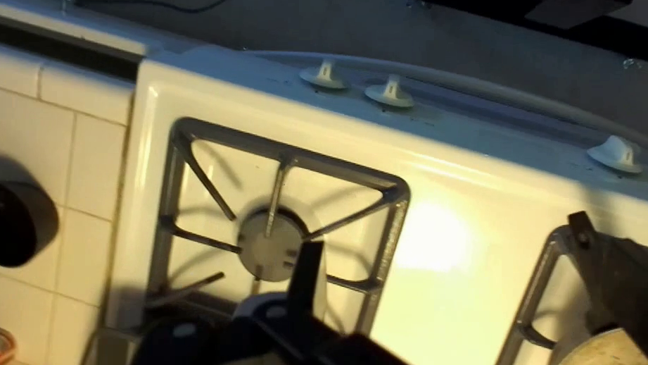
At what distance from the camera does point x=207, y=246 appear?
Close to 60.2 centimetres.
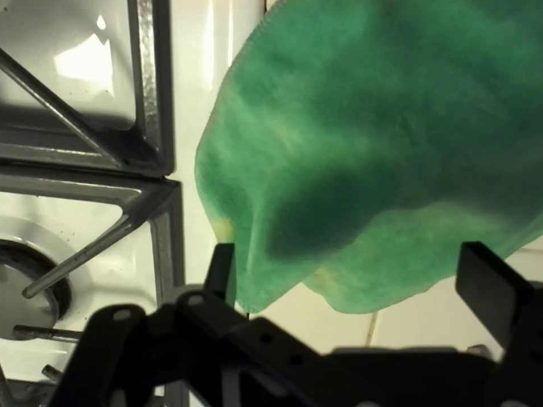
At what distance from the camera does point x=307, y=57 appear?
Close to 15.6 centimetres.
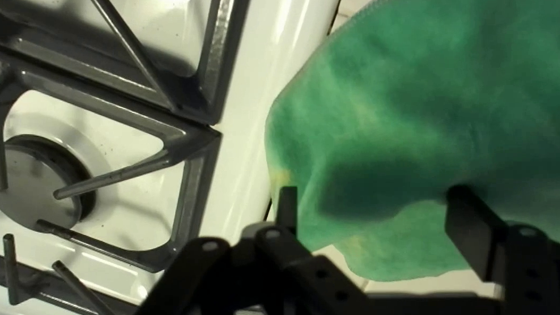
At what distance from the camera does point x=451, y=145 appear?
Close to 14.3 centimetres.
